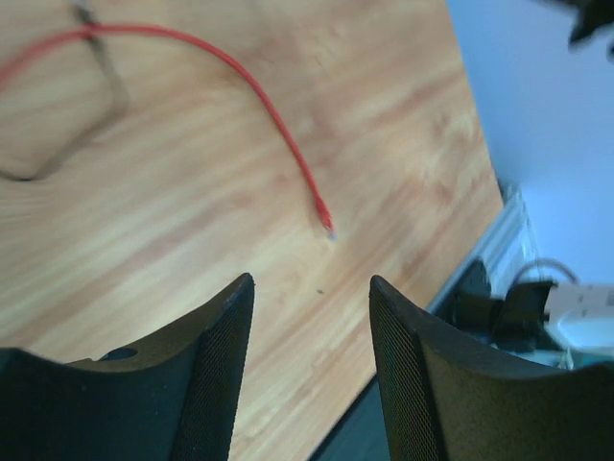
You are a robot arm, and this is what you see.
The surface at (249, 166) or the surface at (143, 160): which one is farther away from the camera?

the surface at (249, 166)

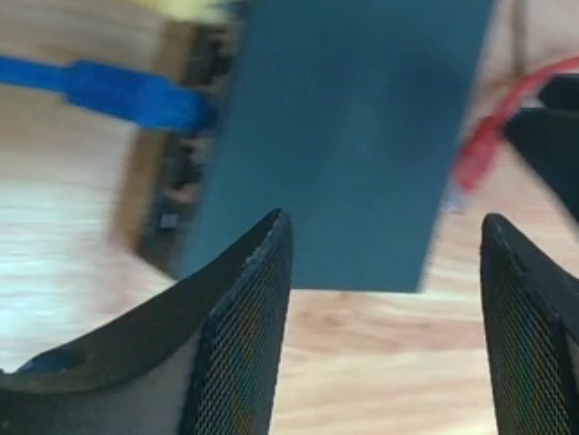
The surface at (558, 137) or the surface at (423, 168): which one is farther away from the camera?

the surface at (423, 168)

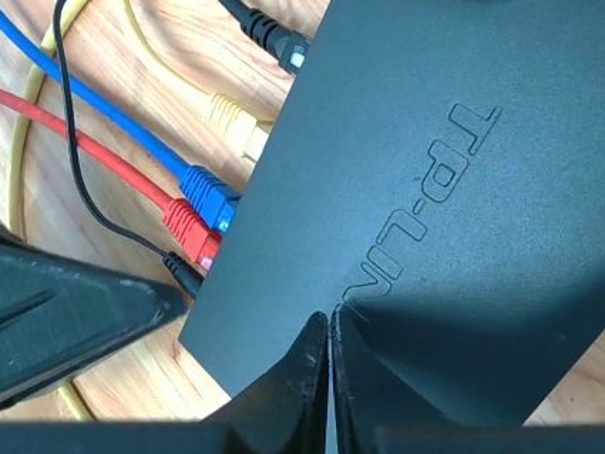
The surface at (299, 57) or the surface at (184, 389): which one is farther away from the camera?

the surface at (184, 389)

